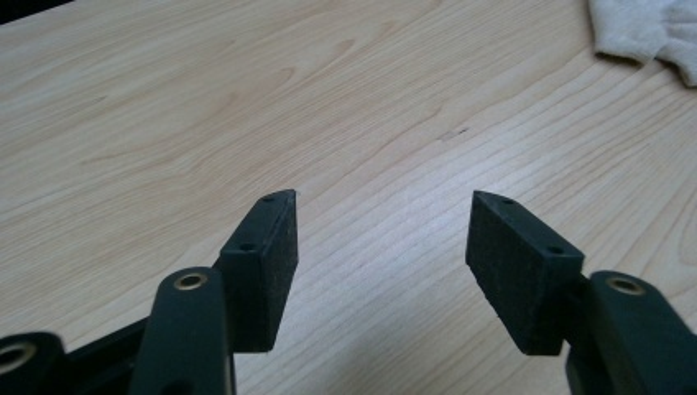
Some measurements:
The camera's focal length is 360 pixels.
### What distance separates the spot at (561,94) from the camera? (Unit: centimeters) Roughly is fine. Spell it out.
twenty-one centimetres

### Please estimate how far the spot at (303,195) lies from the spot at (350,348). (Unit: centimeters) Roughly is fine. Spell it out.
eight centimetres

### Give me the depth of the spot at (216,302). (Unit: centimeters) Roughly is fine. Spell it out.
six centimetres

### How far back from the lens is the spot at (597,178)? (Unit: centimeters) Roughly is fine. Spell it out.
seventeen centimetres

